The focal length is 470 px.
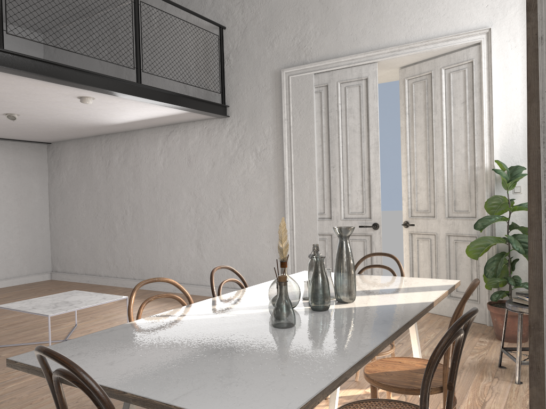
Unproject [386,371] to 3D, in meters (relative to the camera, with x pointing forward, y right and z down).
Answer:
(2.32, 0.56, 0.80)

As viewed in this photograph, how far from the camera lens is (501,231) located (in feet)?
15.2

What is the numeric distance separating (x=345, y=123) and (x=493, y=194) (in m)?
1.80

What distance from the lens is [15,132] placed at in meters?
7.16

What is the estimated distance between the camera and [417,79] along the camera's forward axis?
534cm

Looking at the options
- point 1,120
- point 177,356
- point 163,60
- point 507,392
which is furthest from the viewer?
point 163,60

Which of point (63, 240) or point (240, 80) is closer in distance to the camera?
point (240, 80)

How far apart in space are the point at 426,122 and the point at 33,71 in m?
3.95

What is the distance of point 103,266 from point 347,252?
6.35 m

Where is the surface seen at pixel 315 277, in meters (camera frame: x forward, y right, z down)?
(2.23, 0.20, 0.32)

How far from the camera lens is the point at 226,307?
237 centimetres

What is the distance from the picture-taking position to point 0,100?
5027mm

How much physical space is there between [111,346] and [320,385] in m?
0.86

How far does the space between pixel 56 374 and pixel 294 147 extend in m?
4.71

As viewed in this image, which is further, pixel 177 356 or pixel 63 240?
pixel 63 240

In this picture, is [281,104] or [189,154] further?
[189,154]

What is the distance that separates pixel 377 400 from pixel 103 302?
3208 millimetres

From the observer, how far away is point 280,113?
19.4 ft

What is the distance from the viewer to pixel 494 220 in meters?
4.14

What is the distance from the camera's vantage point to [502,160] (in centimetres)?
459

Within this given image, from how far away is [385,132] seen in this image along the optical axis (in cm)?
4563

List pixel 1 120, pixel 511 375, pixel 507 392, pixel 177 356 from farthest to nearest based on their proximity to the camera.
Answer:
pixel 1 120 > pixel 511 375 > pixel 507 392 > pixel 177 356

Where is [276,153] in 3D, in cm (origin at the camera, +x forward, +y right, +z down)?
(597, 4, -69)
